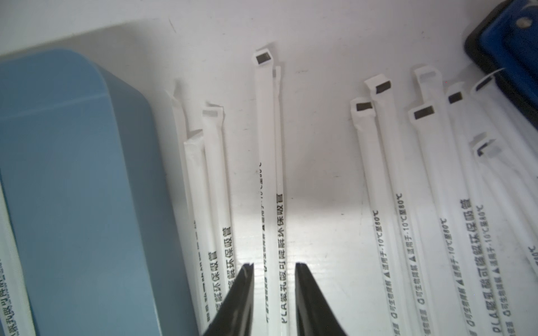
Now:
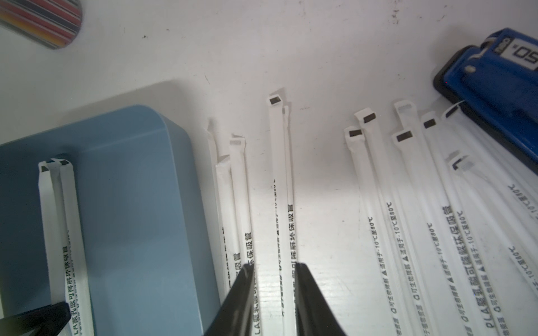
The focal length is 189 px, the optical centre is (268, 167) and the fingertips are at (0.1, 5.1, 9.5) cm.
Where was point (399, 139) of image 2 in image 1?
[417, 115]
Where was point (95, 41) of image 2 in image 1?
out of view
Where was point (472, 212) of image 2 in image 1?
[492, 205]
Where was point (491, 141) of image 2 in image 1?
[524, 122]
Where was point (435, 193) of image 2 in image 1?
[453, 184]
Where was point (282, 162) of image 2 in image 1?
[271, 141]
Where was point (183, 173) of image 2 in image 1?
[136, 152]
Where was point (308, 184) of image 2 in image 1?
[302, 169]
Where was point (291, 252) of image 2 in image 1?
[279, 250]
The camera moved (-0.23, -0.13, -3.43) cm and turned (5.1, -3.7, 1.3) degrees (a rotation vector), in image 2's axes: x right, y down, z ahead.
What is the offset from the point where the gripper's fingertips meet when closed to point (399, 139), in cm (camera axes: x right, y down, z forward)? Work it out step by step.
Same point in image 1: (417, 115)
Lens distortion: small
Corrected for the turn = (417, 115) rotated by (-5.1, 3.7, -1.3) degrees = (433, 127)
Disparity in x = 433 − 399 = 34 px
Pixels from centre = 433 − 268 = 165 px
Depth = (focal length × move right − pixels from centre × move ahead) / disparity = (189 × (-0.23) − 165 × (-3.43)) / 34 = (-43.47 − (-565.95)) / 34 = 522.48 / 34 = 15.4 cm
Right of the camera = (x − centre x) × depth / focal length = (399 − 268) × 15.4 / 189 = 10.7 cm
Down from the camera = (y − centre y) × depth / focal length = (139 − 167) × 15.4 / 189 = -2.3 cm
Offset = (right, down, depth) − fingertips = (10.7, -2.3, 15.4) − (0.1, 5.1, 9.5) = (10.6, -7.4, 5.9) cm
Between the fingers? no
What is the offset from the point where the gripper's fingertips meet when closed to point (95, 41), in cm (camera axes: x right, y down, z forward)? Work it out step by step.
Same point in image 1: out of view, so can't triangulate
Depth by eye ≈ 19.2 cm
Right of the camera ≈ -17.7 cm
Down from the camera ≈ -12.0 cm
Offset = (right, down, depth) − fingertips = (-17.7, -12.0, 19.2) − (0.1, 5.1, 9.5) = (-17.8, -17.1, 9.7) cm
Between the fingers? no
